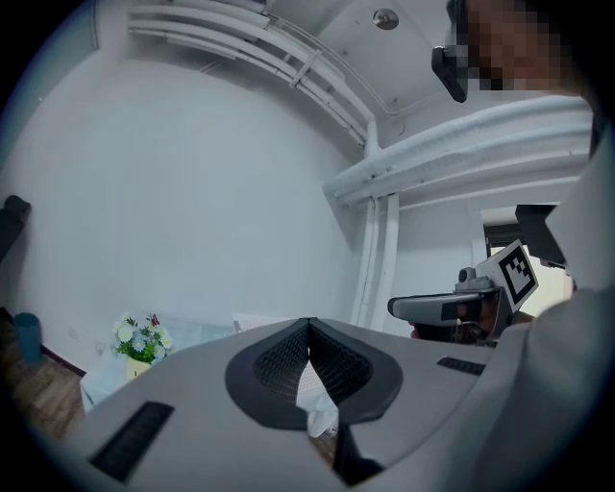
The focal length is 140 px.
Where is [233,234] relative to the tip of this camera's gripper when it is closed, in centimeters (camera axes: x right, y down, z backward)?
(-48.3, -12.7, -75.0)

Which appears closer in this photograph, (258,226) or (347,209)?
(258,226)

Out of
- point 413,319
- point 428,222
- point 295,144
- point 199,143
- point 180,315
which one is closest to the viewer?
point 413,319

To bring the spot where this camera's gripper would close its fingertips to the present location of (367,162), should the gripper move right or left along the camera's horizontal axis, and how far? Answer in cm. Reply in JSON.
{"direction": "right", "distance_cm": 41.9}

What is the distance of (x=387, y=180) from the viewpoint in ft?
3.201

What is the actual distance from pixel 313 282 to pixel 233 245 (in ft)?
2.252

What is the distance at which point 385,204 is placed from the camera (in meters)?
1.124

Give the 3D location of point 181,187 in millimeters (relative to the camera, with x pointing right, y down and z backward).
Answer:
(-767, -356, -678)

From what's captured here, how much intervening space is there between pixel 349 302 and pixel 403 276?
0.628 m

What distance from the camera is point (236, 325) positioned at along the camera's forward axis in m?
0.446

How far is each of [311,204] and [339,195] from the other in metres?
0.367

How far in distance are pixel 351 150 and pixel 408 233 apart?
4.360 ft

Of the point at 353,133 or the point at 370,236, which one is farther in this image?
the point at 353,133

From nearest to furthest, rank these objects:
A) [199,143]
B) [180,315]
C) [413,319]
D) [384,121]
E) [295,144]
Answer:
[413,319] → [180,315] → [199,143] → [295,144] → [384,121]

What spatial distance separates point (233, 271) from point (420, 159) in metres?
1.449

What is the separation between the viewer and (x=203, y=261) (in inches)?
29.41

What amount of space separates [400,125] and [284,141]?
1.297m

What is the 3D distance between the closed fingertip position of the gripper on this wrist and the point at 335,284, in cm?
128.6

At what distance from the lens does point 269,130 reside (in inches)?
40.46

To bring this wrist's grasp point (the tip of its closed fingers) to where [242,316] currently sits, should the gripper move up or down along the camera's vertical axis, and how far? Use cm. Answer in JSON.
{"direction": "down", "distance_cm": 23.7}

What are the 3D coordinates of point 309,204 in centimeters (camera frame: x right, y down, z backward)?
(1.7, -36.6, -122.1)

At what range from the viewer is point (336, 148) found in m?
1.502

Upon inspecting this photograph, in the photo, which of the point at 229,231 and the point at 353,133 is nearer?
the point at 229,231

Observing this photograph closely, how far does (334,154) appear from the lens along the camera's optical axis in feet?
4.812

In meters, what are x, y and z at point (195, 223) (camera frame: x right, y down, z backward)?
(-0.666, -0.138, -0.730)

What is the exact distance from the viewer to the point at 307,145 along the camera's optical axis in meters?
1.249

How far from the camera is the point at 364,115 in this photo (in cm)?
109.7
